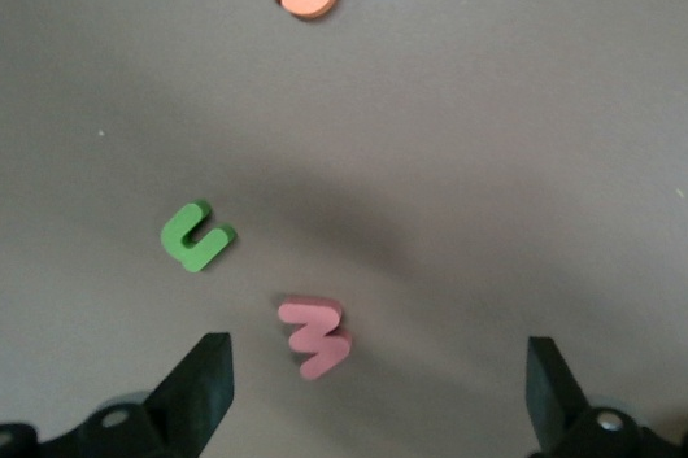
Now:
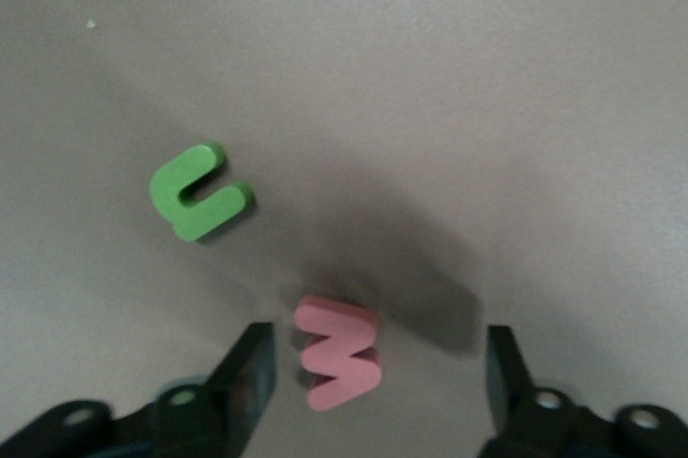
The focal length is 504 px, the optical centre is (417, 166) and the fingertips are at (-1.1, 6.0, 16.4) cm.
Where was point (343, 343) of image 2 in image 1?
[317, 328]
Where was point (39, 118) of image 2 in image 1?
[77, 204]
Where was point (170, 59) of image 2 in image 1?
[159, 146]
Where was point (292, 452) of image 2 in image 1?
[298, 414]
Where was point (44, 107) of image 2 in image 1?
[80, 195]
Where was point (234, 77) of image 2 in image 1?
[205, 150]
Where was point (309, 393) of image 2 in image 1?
[300, 368]
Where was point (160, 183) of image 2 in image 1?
[167, 234]
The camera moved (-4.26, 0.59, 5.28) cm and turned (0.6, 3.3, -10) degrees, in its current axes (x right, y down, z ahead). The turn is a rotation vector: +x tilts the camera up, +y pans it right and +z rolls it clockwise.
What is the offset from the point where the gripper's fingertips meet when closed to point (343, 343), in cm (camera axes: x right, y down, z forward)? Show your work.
Same point in image 1: (317, 328)
Lens distortion: small
With the camera's turn undone = (317, 328) rotated by (-0.6, -3.3, 10) degrees = (258, 314)
Disparity in x = 258 − 343 = -85 px
Pixels from centre = 258 − 417 = -159 px
Depth = (focal length × move right − pixels from centre × move ahead) ÷ disparity = (504 × (-4.26) − (-159) × 5.28) ÷ (-85) = (-2147.04 − (-839.52)) ÷ (-85) = -1307.52 ÷ (-85) = 15.4 cm
Right of the camera = (x − centre x) × depth ÷ focal length = (343 − 417) × 15.4 ÷ 504 = -2.3 cm
Down from the camera = (y − centre y) × depth ÷ focal length = (343 − 166) × 15.4 ÷ 504 = 5.4 cm
Offset = (right, down, depth) − fingertips = (-2.3, 5.4, 15.4) − (-1.1, 6.0, 16.4) = (-1.2, -0.6, -1.0) cm
Between the fingers? yes
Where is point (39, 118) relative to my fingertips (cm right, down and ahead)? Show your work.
Same point in image 1: (77, 204)
Lens distortion: small
With the camera's turn undone = (77, 204) rotated by (-0.6, -3.3, 10) degrees = (31, 146)
Disparity in y = 146 − 118 = 28 px
Pixels from centre = 146 − 166 = -20 px
Depth = (focal length × move down − pixels from centre × move ahead) ÷ disparity = (504 × 0.59 − (-20) × 5.28) ÷ 28 = (297.36 − (-105.6)) ÷ 28 = 402.96 ÷ 28 = 14.4 cm
Right of the camera = (x − centre x) × depth ÷ focal length = (39 − 417) × 14.4 ÷ 504 = -10.8 cm
Down from the camera = (y − centre y) × depth ÷ focal length = (118 − 166) × 14.4 ÷ 504 = -1.4 cm
Offset = (right, down, depth) − fingertips = (-10.8, -1.4, 14.4) − (-1.1, 6.0, 16.4) = (-9.7, -7.4, -2.0) cm
Between the fingers? no
